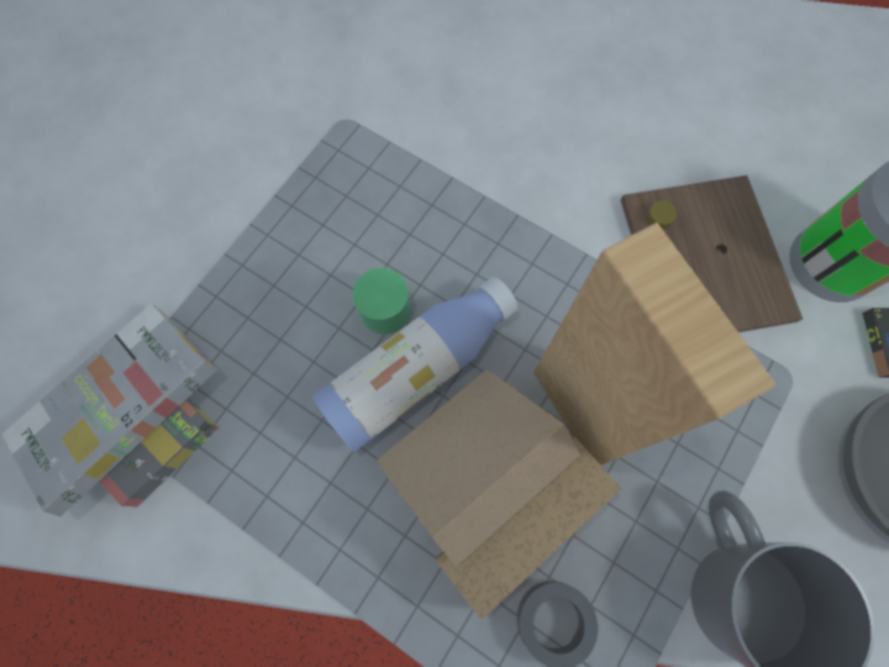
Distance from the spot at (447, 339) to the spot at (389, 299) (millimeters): 54 millimeters
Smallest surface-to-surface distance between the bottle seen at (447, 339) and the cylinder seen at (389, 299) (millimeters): 9 millimeters
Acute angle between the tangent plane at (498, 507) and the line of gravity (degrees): 43°
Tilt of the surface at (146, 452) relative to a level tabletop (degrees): 0°
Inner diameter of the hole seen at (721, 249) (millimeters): 9 millimeters
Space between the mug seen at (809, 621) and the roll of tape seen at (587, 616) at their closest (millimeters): 66 millimeters
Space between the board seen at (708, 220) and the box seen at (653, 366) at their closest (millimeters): 70 millimeters
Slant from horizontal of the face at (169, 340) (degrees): 18°
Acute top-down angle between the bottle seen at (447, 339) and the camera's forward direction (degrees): 52°
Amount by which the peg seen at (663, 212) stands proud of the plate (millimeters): 10 millimeters
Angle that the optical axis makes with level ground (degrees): 72°
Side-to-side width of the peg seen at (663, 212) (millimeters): 20 millimeters
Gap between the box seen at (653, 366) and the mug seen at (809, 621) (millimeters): 54 millimeters
